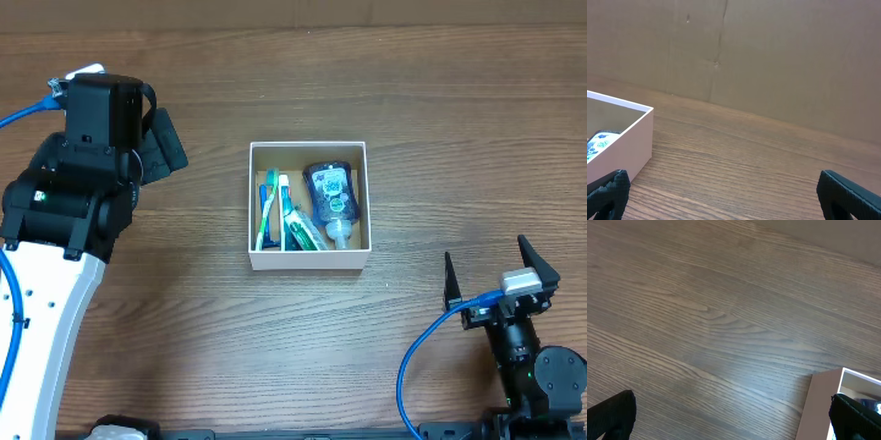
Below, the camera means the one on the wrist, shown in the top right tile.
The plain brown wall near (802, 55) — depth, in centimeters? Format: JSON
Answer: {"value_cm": 55.6}
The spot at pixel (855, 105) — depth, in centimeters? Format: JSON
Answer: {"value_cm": 59.9}
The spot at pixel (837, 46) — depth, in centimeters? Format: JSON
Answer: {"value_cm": 53.9}
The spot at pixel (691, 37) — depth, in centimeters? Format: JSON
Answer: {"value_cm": 56.2}
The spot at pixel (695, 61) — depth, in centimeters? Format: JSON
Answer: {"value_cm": 58.9}
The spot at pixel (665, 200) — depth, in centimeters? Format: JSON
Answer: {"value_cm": 28.9}
